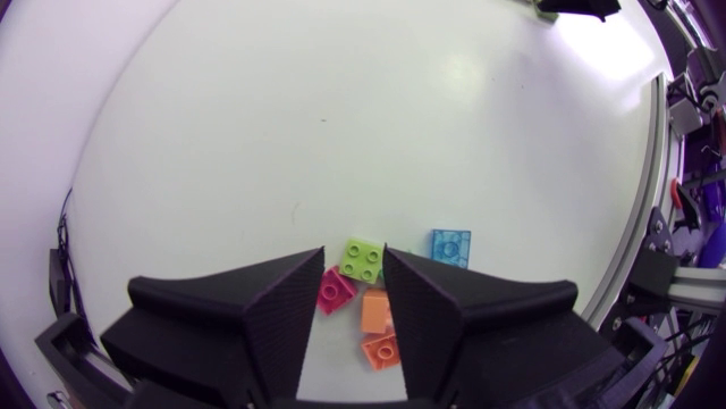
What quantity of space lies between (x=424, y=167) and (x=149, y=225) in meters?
0.36

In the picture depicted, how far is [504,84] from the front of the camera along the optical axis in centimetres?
22.0

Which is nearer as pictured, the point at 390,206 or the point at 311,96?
the point at 390,206

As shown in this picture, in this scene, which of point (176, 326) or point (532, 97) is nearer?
point (176, 326)

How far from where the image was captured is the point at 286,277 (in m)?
0.07

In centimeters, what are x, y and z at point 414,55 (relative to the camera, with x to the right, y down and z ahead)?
(6.7, -13.6, 24.2)

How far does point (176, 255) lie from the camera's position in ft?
0.85

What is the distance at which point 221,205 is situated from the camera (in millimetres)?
256

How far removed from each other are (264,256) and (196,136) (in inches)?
6.87

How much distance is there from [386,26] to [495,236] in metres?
0.25

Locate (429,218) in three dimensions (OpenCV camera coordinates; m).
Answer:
(0.068, 0.029, 0.216)

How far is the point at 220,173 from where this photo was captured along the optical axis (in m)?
0.26

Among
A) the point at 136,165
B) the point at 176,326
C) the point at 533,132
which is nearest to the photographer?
the point at 176,326

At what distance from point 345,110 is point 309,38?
4.51 inches

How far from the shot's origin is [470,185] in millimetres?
213

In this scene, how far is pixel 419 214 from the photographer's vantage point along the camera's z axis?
0.22m

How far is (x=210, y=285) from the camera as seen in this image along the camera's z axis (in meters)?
0.05

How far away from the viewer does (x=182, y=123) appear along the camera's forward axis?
28.9cm

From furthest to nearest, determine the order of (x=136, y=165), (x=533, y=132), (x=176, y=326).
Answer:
(x=136, y=165) → (x=533, y=132) → (x=176, y=326)

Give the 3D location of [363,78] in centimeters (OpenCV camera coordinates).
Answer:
(1.3, -10.8, 24.8)

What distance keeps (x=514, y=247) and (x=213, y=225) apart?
306 millimetres

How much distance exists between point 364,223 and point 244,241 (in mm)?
125

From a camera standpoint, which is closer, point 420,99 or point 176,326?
point 176,326
